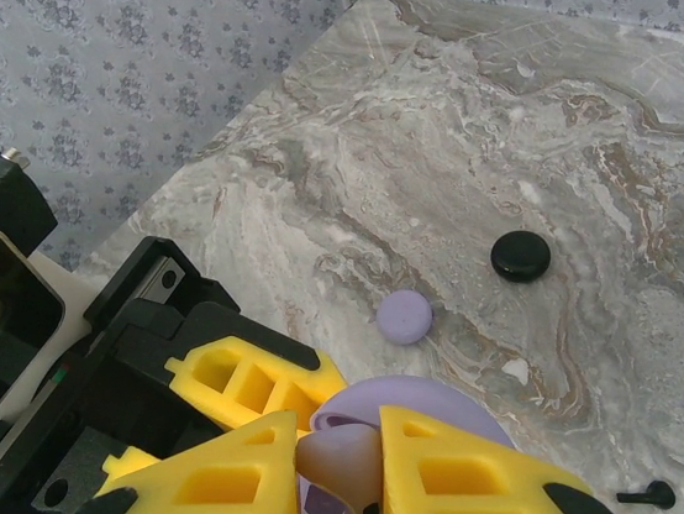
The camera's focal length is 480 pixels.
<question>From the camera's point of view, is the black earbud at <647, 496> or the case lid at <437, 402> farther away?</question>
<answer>In terms of distance to the camera, between the case lid at <437, 402> and the black earbud at <647, 496> the larger belongs to the black earbud.</answer>
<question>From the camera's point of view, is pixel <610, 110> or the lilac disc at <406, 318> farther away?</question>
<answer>In terms of distance to the camera, between the lilac disc at <406, 318> and pixel <610, 110> the larger belongs to pixel <610, 110>.</answer>
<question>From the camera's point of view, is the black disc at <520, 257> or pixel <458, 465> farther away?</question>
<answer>In terms of distance to the camera, between pixel <458, 465> and the black disc at <520, 257> the larger belongs to the black disc at <520, 257>.</answer>
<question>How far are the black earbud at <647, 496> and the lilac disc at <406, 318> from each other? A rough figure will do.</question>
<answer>The estimated distance from the lilac disc at <406, 318> to the black earbud at <647, 496> is 20 centimetres.</answer>
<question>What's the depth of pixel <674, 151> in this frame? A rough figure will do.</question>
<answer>The camera is separated from pixel <674, 151> by 44 centimetres.</answer>
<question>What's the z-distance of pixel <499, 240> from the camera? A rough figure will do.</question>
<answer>The z-distance from the camera to pixel <499, 240> is 43 centimetres.</answer>
